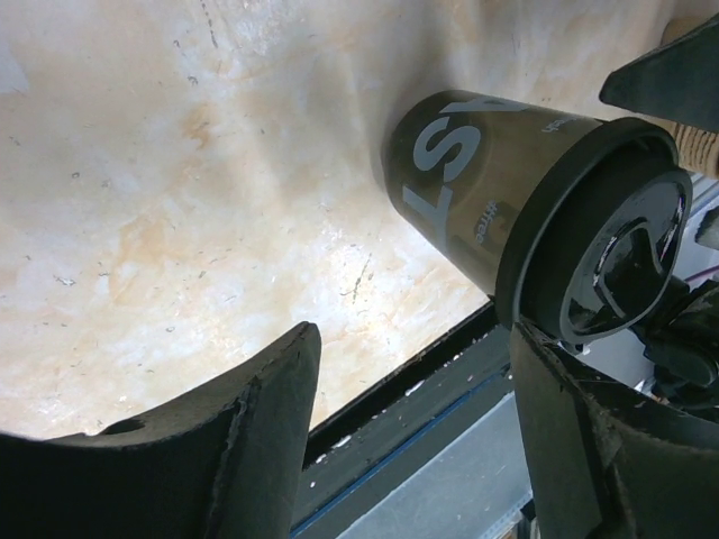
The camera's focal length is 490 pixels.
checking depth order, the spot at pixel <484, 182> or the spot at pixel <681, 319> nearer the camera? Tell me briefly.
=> The spot at pixel <484, 182>, by the look of it.
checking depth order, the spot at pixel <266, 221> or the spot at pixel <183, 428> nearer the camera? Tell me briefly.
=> The spot at pixel <183, 428>, by the look of it.
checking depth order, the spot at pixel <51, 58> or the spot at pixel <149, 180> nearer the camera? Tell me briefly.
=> The spot at pixel <51, 58>, by the look of it.
